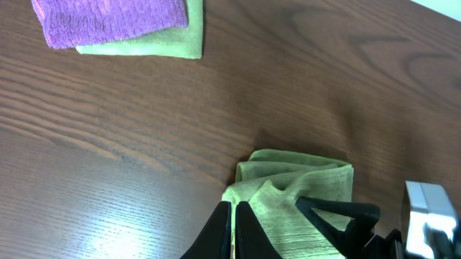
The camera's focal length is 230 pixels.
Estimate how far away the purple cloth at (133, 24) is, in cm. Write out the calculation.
Physical size ≈ 14.7 cm
Edge pixels: (42, 24), (186, 24)
Apparent size = 186 - 42 = 144 px
Depth = focal length * physical size / apparent size = 230 * 14.7 / 144 = 23.5 cm
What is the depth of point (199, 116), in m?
0.30
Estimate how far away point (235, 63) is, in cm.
31.0
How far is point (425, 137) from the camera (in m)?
0.36
